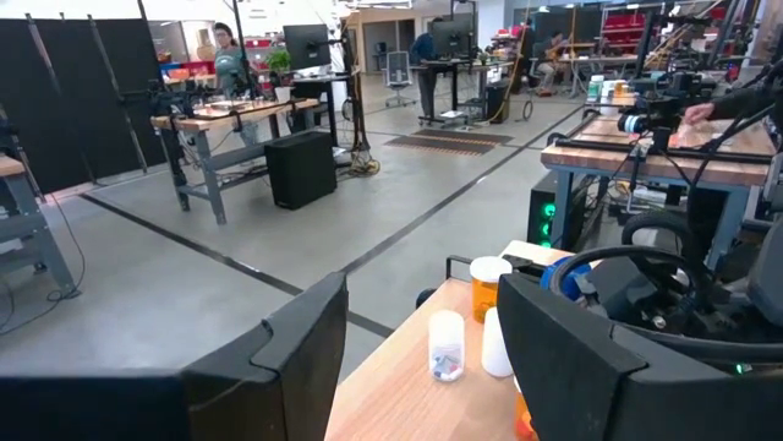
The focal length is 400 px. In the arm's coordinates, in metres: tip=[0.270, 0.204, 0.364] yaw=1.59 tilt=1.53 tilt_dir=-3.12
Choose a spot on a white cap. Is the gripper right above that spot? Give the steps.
White cap: pixel (485, 268)
Going straight down, the gripper lands: below the image
Offset right in the image ≈ 0.082 m
Offset up in the image ≈ 0.297 m
Image right, in the arm's axes = (cos(yaw), sin(yaw)) = (cos(1.59), sin(1.59)) = (-0.019, 1.000)
Image up, in the arm's axes = (-sin(yaw), cos(yaw)) = (-1.000, -0.019)
Move = offset right × image right + offset up × image up = 0.082 × (-0.019, 1.000) + 0.297 × (-1.000, -0.019) = (-0.299, 0.076) m
Target = tip + move = (0.270, 0.204) + (-0.299, 0.076) = (-0.029, 0.280) m
Distance to move = √((-0.299)² + 0.076²) = 0.309 m
Lined up (within 0.02 m)? 0.309 ≥ 0.02, so no
